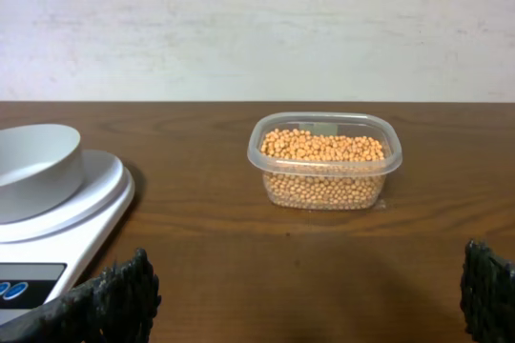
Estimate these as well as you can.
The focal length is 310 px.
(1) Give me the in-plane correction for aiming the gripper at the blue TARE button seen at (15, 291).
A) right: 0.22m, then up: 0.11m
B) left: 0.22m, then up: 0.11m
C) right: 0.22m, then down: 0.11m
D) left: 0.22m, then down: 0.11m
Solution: D)
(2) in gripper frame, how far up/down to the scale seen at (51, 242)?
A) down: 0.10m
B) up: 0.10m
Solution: A)
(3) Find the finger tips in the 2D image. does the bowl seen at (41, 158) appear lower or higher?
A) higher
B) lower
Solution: A)
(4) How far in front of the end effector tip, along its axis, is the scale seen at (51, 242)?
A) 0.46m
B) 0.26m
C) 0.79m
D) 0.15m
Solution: D)
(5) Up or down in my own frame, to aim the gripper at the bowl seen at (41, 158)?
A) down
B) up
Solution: A)
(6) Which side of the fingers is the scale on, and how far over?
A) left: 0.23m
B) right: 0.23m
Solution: A)
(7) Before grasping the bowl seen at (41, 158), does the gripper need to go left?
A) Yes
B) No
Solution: A)
